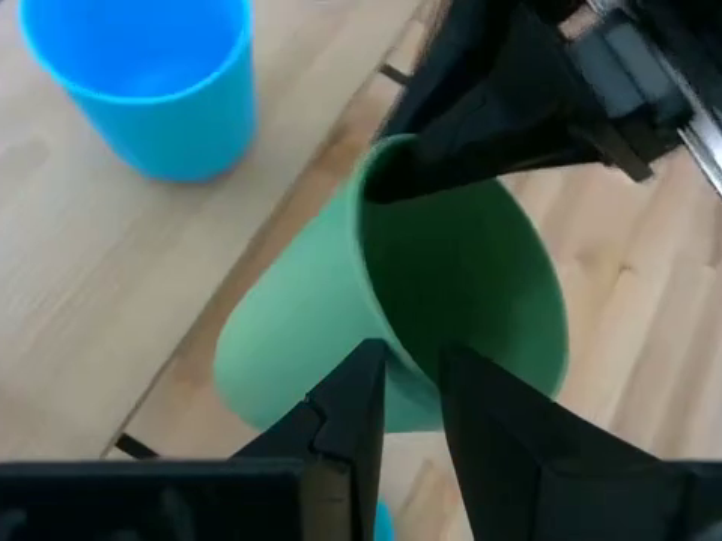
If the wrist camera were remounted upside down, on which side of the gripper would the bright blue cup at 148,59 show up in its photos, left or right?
right

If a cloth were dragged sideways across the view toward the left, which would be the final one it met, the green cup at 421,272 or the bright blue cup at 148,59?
the bright blue cup

